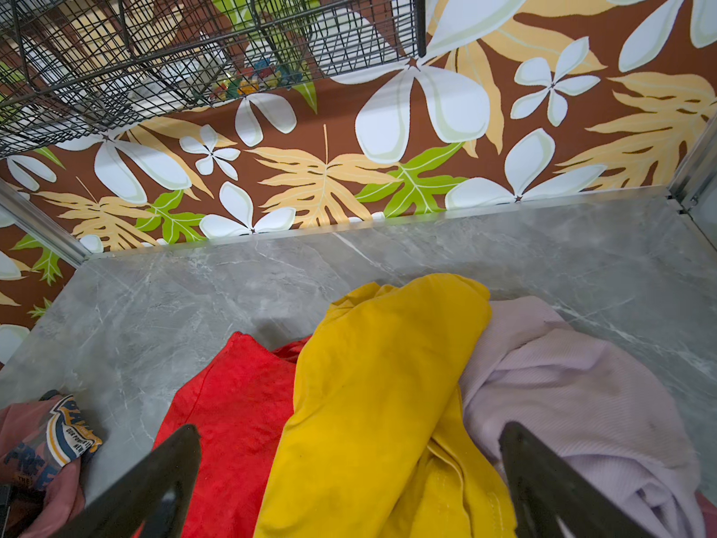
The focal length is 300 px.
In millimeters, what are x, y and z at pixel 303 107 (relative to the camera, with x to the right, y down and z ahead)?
(-79, -217, 430)

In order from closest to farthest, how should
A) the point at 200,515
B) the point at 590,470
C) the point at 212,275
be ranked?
the point at 590,470 → the point at 200,515 → the point at 212,275

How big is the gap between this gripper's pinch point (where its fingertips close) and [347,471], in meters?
0.15

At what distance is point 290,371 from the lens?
1.105 feet

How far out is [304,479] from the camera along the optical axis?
0.22 meters

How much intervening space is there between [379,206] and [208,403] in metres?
0.39

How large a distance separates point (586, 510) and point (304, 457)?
0.20 metres

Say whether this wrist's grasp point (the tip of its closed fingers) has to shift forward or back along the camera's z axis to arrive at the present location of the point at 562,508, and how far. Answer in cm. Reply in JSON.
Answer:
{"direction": "back", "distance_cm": 2.8}

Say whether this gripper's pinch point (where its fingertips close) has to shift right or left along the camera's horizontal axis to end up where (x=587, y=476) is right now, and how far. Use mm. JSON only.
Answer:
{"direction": "right", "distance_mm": 142}

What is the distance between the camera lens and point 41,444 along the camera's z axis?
1.189 ft

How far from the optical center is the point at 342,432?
22.8cm

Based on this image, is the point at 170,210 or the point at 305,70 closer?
the point at 305,70

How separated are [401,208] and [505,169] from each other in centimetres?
17.2

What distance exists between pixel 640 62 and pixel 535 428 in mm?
415

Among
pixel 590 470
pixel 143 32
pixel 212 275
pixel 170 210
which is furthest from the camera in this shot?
pixel 170 210

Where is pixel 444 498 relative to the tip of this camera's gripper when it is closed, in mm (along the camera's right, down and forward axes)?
(62, 94, 110)

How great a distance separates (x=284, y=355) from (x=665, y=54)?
1.834 ft

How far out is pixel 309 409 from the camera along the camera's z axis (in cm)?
24.2

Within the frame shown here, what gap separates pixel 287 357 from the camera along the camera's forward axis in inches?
14.97

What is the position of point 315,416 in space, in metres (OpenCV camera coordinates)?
(-0.034, 0.108, 0.237)

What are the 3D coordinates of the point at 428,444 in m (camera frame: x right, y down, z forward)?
(0.048, 0.114, 0.212)

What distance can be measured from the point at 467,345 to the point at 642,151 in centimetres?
41.3

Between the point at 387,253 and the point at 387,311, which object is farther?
the point at 387,253

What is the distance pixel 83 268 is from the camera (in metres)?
0.67

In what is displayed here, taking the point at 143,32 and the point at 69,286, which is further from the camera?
the point at 69,286

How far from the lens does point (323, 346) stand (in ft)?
0.90

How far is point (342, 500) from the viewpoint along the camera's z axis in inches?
8.14
